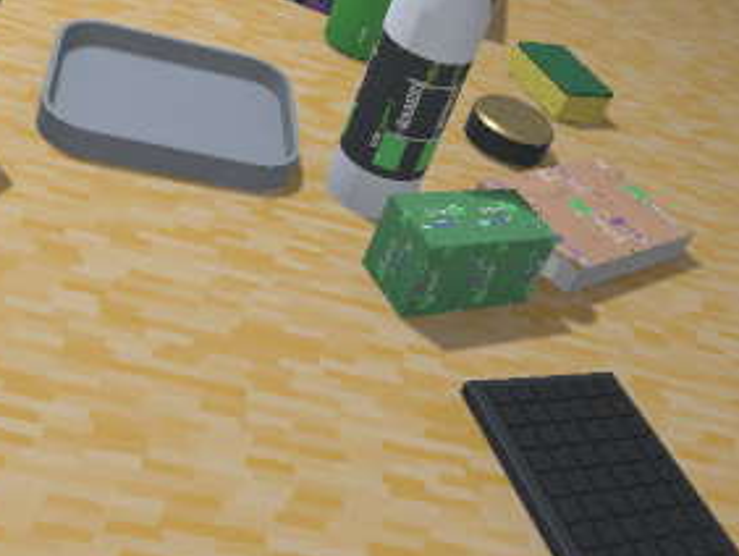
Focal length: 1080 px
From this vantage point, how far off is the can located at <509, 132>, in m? about 1.005 meters
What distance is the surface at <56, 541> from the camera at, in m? about 0.566 meters
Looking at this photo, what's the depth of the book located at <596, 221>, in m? about 0.938 meters
